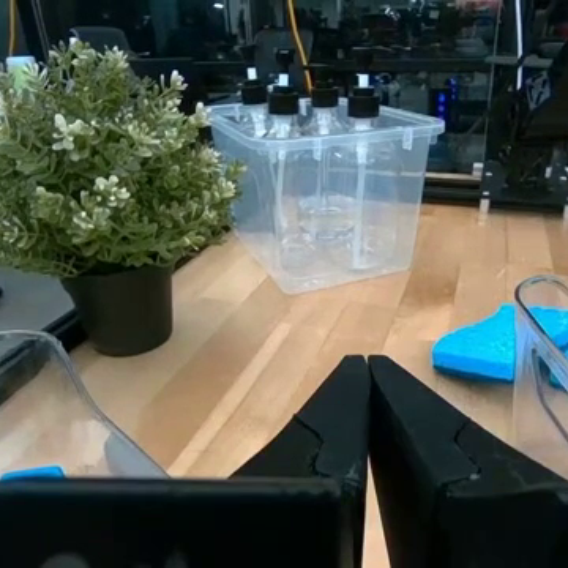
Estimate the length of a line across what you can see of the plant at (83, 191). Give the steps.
Actual size ≈ 14.8 cm
Edges: (76, 275), (96, 53)
Apparent size = √((96 − 76)² + (275 − 53)²) = 223 px
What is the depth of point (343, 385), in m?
0.088
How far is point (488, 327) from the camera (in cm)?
38.0
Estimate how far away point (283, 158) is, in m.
0.419
